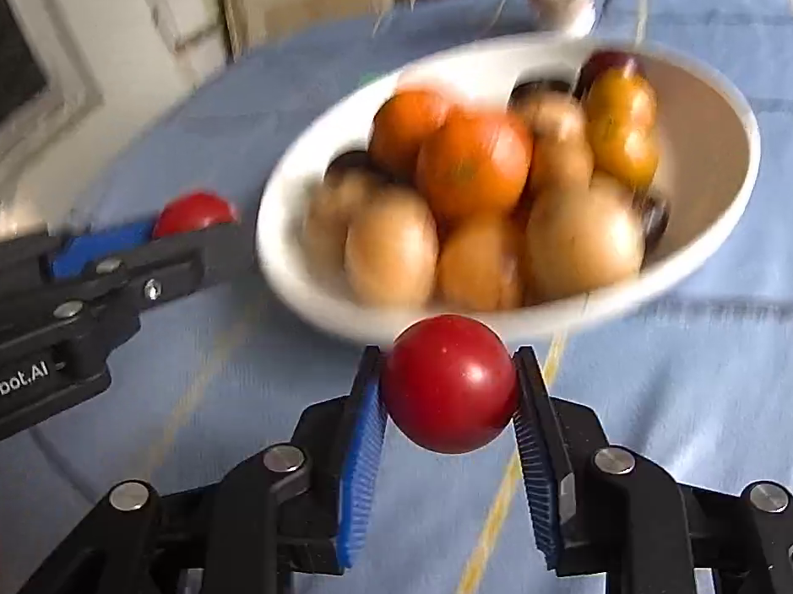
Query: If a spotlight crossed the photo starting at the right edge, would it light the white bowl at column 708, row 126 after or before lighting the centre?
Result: Before.
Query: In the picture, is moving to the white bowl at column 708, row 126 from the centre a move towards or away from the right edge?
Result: Towards.
